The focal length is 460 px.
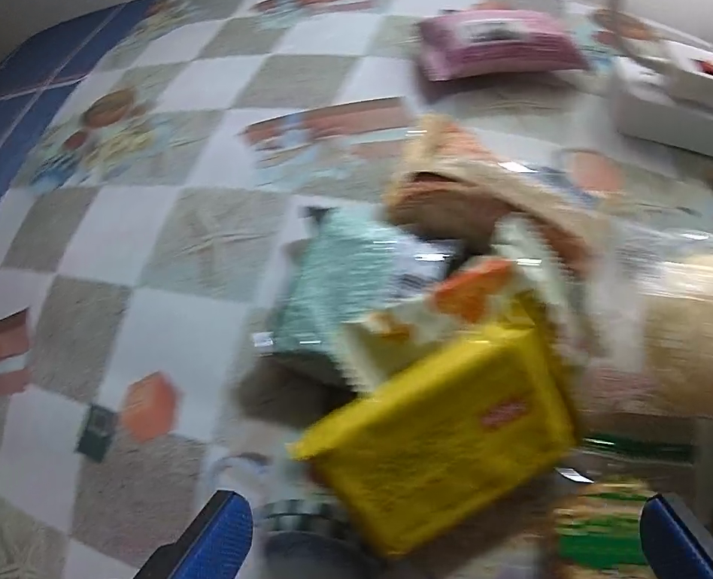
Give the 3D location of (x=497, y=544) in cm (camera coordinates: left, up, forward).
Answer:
(-4.9, -9.1, 14.2)

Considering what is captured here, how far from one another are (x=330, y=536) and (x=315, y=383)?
0.196 ft

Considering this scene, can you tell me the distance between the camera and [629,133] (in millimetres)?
228

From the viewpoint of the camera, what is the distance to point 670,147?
0.735ft

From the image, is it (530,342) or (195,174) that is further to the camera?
(195,174)

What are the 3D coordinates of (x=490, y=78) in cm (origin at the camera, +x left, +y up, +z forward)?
(-7.6, 13.4, 25.8)

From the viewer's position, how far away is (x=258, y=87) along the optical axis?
10.79 inches

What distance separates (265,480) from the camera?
0.538 feet

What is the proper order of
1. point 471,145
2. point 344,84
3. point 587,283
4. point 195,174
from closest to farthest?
point 587,283 < point 471,145 < point 195,174 < point 344,84

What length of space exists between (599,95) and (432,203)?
165 mm

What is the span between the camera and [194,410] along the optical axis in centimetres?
18.1

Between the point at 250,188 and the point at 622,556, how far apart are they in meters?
0.232

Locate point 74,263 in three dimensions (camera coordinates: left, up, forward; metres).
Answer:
(0.161, 0.021, 0.228)

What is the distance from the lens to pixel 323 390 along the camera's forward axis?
0.585 feet

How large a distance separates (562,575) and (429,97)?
0.247 metres

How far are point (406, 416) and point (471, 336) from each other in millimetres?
33

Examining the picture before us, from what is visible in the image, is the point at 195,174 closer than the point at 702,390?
No

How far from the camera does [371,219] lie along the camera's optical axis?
0.182 metres

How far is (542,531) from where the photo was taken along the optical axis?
0.464 feet

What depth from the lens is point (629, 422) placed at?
15.4cm

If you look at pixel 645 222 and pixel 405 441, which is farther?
pixel 645 222

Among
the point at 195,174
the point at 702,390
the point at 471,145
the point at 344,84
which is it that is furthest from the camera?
the point at 344,84

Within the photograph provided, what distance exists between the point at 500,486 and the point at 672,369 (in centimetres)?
6.9
